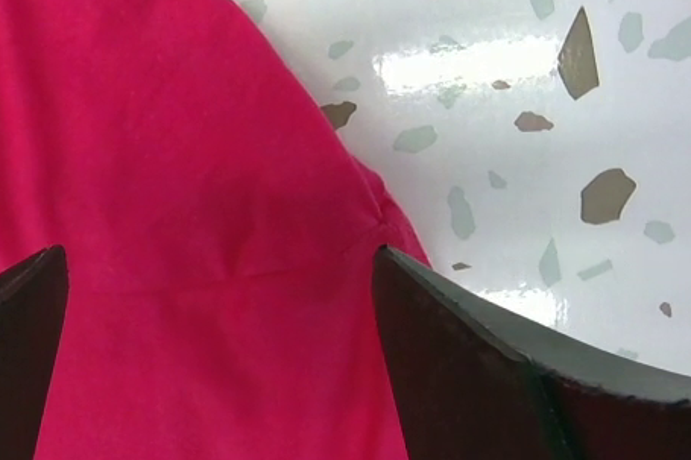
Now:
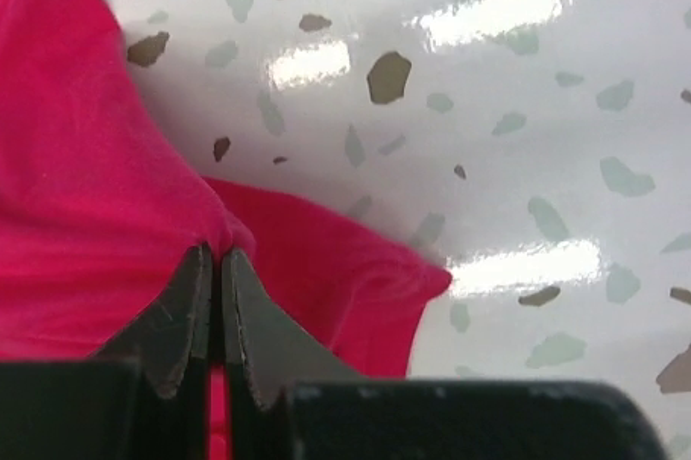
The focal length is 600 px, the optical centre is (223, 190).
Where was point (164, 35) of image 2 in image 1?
[350, 106]
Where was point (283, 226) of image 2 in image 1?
hidden
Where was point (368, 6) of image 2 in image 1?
[599, 115]
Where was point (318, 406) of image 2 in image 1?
on the gripper
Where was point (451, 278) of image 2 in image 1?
hidden
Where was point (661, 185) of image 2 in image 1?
out of view
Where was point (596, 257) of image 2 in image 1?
out of view
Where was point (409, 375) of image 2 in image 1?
on the gripper
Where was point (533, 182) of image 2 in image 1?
out of view
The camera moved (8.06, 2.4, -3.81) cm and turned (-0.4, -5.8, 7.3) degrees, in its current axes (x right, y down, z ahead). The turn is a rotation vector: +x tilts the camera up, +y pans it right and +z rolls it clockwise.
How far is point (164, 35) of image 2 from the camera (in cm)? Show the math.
Same point in image 1: (350, 106)
Lens distortion: small
With the camera's turn undone = (350, 106) rotated by (0.4, 5.8, -7.3) degrees = (403, 80)
Disparity in x = 403 - 164 = 239 px
Pixels from centre = 403 - 223 = 180 px
Depth = (focal length × move right - pixels from centre × move ahead) / disparity = (600 × 8.06 - 180 × (-3.81)) / 239 = (4836 - (-685.8)) / 239 = 5521.8 / 239 = 23.1 cm
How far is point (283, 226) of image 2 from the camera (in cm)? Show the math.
Same point in image 1: hidden, so can't triangulate
Depth ≈ 22.5 cm
